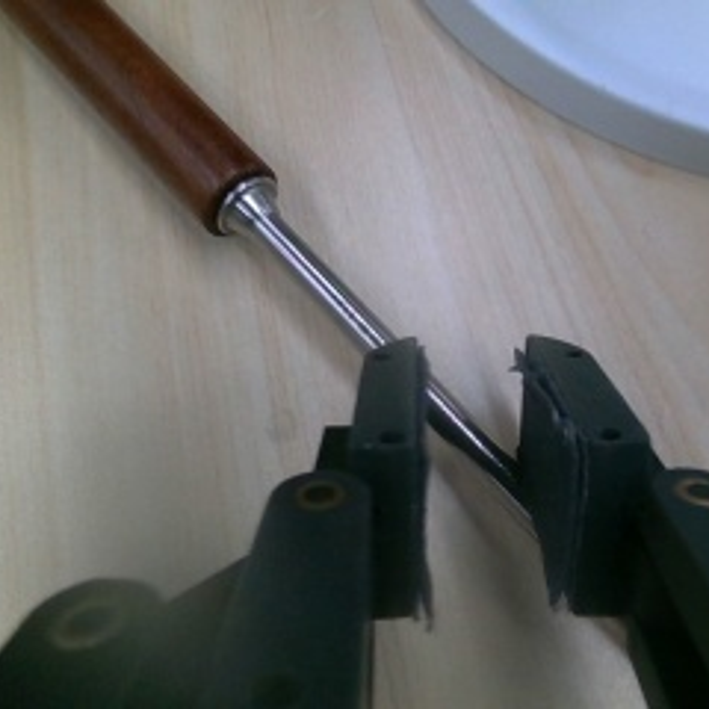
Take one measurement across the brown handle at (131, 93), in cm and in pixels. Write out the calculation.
Actual size ≈ 1.6 cm
Edges: (108, 117), (162, 63)
Size in pixels = √((162 - 108)² + (117 - 63)²) = 76 px
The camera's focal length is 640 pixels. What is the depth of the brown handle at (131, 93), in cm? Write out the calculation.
Depth = focal length · actual size / size in pixels = 640 · 1.6 / 76 = 13.5 cm
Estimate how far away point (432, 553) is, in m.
0.114
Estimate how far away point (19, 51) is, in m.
0.149
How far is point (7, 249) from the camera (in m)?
0.132
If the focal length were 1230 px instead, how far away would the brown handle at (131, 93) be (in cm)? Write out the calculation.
Depth = focal length · actual size / size in pixels = 1230 · 1.6 / 76 = 25.9 cm
